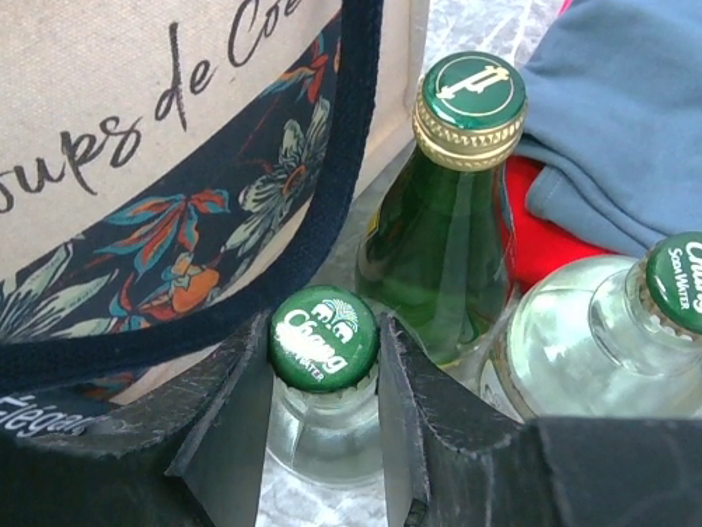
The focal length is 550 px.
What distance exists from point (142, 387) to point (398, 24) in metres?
0.210

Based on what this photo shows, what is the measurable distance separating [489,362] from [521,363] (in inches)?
1.60

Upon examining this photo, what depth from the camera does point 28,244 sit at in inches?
5.96

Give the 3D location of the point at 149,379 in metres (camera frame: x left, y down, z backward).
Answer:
(0.091, 0.052, -0.247)

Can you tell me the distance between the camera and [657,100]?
0.302 meters

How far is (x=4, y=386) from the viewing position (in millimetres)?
131

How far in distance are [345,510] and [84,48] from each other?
0.232 m

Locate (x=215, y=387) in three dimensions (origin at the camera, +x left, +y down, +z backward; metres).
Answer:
(0.024, 0.021, -0.095)

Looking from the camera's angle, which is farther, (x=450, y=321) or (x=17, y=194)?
(x=450, y=321)

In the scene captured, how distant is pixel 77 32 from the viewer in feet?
0.365

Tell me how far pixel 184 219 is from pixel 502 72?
0.390 feet

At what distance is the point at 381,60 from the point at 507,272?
5.17 inches

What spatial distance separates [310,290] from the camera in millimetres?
137

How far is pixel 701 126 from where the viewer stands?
0.965ft

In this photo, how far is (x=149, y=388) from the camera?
0.821 feet

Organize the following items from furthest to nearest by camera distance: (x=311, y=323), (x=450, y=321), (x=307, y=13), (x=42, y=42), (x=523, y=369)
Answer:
(x=450, y=321) > (x=523, y=369) > (x=307, y=13) > (x=311, y=323) > (x=42, y=42)

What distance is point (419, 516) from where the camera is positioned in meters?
0.080

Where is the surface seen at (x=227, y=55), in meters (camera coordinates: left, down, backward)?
(0.034, -0.057, -0.150)

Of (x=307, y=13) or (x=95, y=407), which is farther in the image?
(x=95, y=407)

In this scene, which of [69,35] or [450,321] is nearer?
[69,35]

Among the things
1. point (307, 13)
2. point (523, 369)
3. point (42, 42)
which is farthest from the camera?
point (523, 369)

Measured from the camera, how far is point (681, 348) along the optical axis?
0.138 m

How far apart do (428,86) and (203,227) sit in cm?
11.2
